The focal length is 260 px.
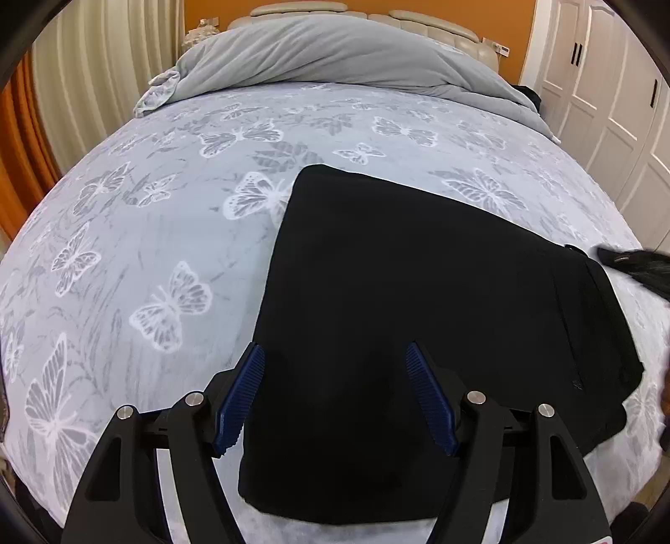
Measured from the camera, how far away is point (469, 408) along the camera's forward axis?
0.219 ft

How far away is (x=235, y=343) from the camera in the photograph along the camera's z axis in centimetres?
15.6

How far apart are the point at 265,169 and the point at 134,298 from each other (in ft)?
0.680

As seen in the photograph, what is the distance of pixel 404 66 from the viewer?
0.601 meters

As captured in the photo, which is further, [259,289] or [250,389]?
[259,289]

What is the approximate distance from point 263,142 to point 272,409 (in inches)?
14.05

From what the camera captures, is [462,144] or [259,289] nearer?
[259,289]

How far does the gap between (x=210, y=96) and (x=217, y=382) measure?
863mm

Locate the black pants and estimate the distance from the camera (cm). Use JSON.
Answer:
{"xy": [418, 293], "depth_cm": 16.6}

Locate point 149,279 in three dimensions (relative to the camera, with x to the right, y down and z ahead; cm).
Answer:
(-15.9, -0.2, 18.0)

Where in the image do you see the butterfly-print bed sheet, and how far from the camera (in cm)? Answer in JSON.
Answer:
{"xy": [146, 230], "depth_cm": 21.5}

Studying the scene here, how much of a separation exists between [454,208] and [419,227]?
0.051 metres

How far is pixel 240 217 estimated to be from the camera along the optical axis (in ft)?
0.753

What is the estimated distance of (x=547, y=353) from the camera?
14.5cm

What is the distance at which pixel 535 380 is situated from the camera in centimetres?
13.4

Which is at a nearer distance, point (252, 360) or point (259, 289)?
point (252, 360)

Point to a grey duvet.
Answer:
(335,54)

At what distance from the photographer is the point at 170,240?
207 millimetres

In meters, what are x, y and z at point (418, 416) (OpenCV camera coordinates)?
(0.045, 0.074, 0.124)

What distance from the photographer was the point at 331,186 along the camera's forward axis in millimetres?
214
